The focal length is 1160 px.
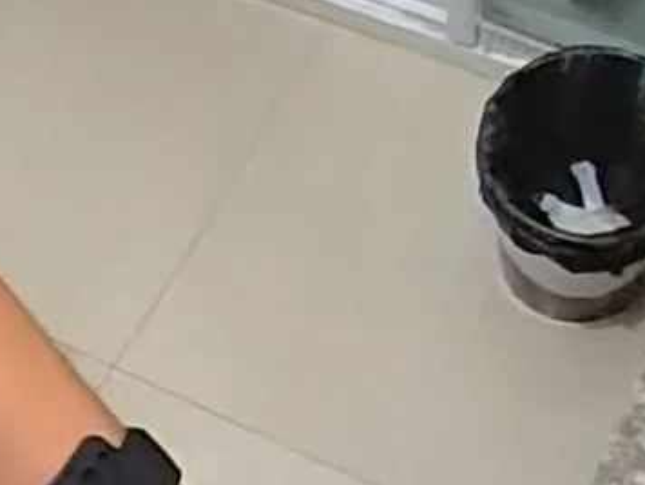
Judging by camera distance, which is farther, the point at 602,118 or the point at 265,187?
the point at 265,187

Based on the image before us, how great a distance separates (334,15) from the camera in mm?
1677

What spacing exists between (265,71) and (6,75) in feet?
1.45

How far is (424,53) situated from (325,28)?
0.531ft

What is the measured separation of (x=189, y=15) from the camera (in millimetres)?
1793

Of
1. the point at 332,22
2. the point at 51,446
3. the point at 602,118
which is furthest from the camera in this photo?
the point at 332,22

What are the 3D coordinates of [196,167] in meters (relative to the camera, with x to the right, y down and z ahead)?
(-0.201, -0.120, 1.889)

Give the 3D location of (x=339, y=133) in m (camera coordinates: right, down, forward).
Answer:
(0.026, -0.163, 1.744)

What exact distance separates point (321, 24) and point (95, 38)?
0.39 metres

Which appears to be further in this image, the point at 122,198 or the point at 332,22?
the point at 122,198

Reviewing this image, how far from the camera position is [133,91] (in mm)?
1877

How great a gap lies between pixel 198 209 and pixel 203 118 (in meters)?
0.15

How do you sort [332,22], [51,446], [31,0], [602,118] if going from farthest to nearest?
[31,0] > [332,22] > [602,118] > [51,446]

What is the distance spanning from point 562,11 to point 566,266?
37.7cm

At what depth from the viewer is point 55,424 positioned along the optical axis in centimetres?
36.4

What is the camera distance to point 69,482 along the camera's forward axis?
35.6 centimetres

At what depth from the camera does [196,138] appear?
1.88 metres

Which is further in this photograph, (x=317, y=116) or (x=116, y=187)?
(x=116, y=187)

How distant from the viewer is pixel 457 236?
5.526 feet

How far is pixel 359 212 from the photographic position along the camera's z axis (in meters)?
1.76

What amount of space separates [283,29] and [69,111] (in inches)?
16.07

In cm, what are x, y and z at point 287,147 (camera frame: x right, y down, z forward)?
(-5.4, -14.6, 179.9)

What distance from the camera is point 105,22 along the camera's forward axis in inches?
72.74
